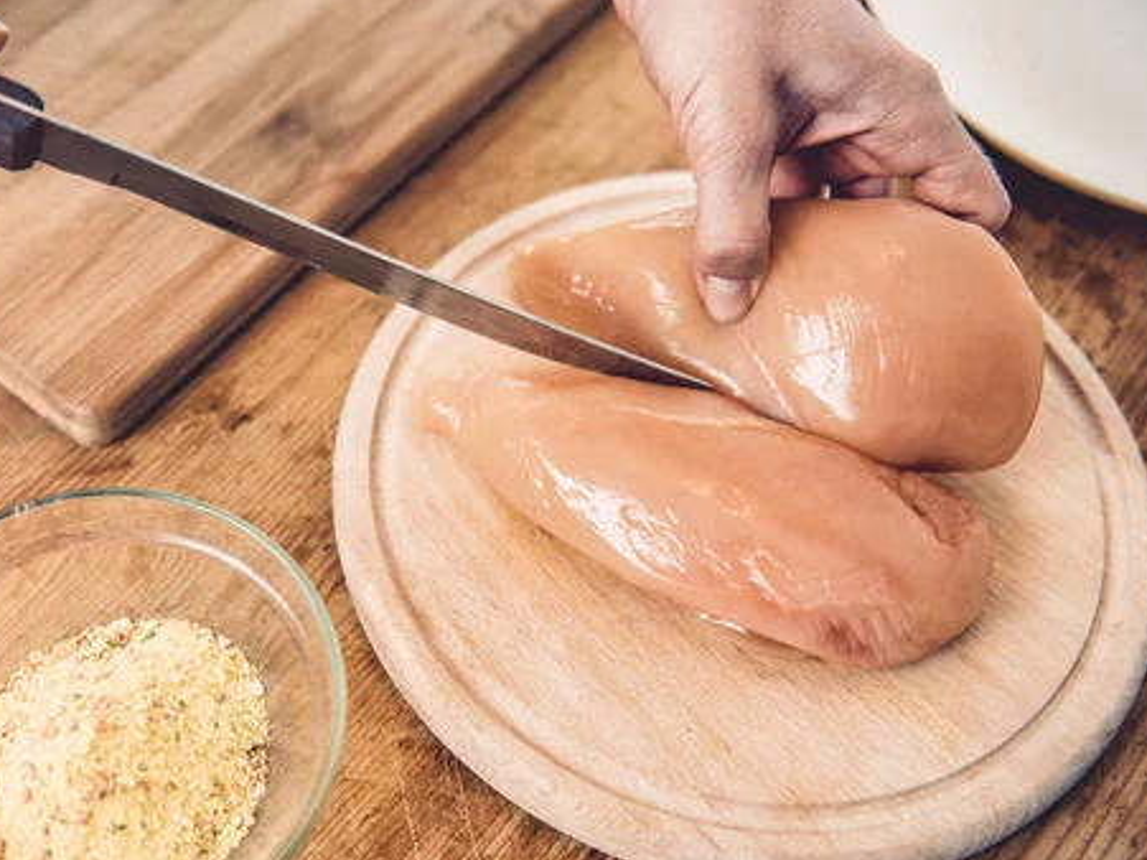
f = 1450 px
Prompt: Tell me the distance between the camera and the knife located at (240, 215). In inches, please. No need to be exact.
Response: 16 inches.

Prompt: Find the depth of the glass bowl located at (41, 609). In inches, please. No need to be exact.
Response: 18 inches.

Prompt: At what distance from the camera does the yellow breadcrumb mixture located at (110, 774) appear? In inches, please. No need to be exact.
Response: 15 inches.

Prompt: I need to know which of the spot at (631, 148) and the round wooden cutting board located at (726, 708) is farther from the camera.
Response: The spot at (631, 148).

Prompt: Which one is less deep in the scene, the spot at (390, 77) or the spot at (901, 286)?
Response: The spot at (901, 286).

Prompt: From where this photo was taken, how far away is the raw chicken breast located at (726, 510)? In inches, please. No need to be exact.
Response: 17 inches.

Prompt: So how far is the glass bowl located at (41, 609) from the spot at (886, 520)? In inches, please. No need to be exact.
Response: 10 inches.

